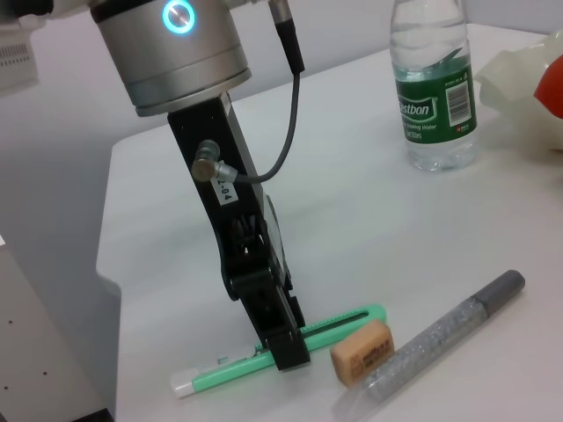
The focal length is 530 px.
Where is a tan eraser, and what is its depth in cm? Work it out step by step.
Pixel: (362, 351)
Endpoints: (335, 371), (390, 333)
Apparent size = sqrt((390 - 335)^2 + (371 - 333)^2) = 67 px
True size ≈ 3.4 cm
Depth = focal length * true size / apparent size = 530 * 3.4 / 67 = 26.9 cm
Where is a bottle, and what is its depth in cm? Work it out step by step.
Pixel: (434, 83)
Endpoints: (396, 87), (472, 80)
Apparent size = sqrt((472 - 396)^2 + (87 - 80)^2) = 76 px
True size ≈ 5.9 cm
Depth = focal length * true size / apparent size = 530 * 5.9 / 76 = 41.1 cm
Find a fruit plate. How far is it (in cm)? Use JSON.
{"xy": [520, 76], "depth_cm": 49.6}
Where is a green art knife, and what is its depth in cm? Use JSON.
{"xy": [327, 337], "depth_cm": 30.6}
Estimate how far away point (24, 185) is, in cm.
83.6
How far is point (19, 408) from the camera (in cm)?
123.1
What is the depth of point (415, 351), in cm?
26.9
